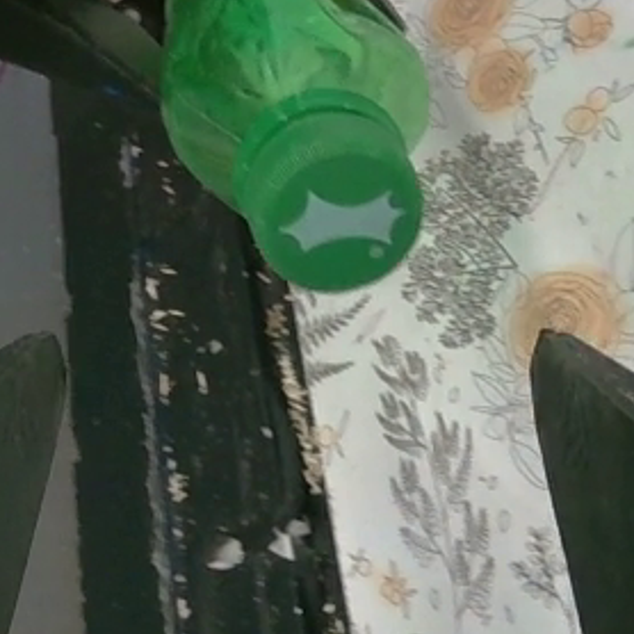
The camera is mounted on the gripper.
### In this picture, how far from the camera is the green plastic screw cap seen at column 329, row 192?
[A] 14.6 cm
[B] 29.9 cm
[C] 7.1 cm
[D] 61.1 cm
A

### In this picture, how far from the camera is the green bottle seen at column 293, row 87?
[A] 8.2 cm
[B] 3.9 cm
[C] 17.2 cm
C

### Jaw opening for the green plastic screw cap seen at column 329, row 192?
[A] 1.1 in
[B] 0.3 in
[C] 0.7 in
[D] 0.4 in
A

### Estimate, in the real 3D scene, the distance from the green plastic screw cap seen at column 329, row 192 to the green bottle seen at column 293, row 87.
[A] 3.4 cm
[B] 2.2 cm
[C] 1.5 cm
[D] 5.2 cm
A

